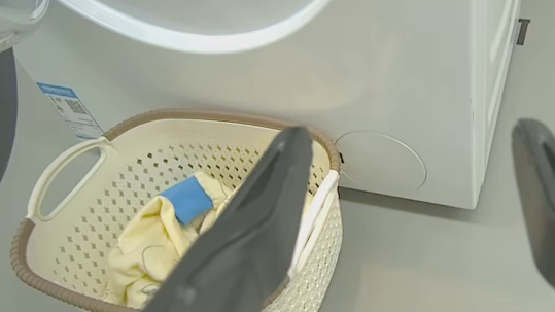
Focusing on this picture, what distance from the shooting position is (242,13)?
0.498 m

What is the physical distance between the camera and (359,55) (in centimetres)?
44.3

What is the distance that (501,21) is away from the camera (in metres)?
0.528

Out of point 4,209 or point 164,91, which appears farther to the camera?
point 4,209

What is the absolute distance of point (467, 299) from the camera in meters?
0.509

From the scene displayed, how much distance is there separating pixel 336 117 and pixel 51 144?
515 millimetres

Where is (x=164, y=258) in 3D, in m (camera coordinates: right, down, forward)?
(-0.102, 0.094, 0.550)

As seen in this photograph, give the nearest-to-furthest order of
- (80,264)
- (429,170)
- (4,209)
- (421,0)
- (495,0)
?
(421,0) < (495,0) < (429,170) < (80,264) < (4,209)

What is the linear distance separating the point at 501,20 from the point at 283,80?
25.3 centimetres

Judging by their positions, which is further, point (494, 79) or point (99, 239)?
point (99, 239)

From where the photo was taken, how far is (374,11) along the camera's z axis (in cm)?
40.2

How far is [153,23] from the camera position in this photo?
56.6 centimetres

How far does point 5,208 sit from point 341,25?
1.856 feet

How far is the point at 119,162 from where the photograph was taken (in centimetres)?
62.4

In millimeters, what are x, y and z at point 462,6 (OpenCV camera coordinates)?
(135, -110, 356)

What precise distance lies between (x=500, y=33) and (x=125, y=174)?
1.456 feet

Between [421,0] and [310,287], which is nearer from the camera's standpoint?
[421,0]

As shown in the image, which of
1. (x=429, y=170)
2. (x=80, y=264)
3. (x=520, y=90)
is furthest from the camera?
(x=520, y=90)

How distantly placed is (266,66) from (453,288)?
293 millimetres

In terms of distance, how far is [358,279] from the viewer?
1.844 ft

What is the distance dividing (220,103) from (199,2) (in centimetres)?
12.0

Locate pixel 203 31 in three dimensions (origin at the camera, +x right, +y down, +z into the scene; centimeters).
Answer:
(-7.5, -12.6, 54.0)

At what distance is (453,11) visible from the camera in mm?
365
